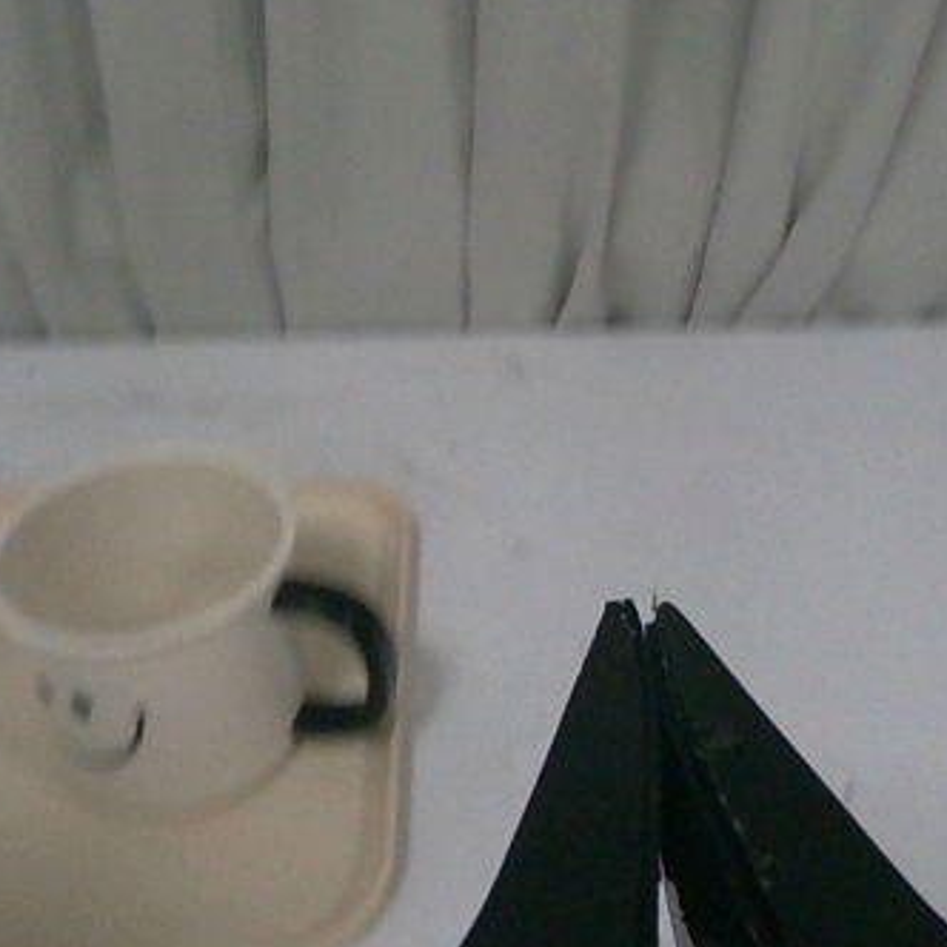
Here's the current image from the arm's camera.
Does nudging the handle on its left side, as the camera sees it, move it closer or farther, relative to the mug?
1. closer
2. farther
2
An arm moving in from the image's left side grabs the first object it reaches horizontally. Which is it, the mug or the handle?
1. the mug
2. the handle
1
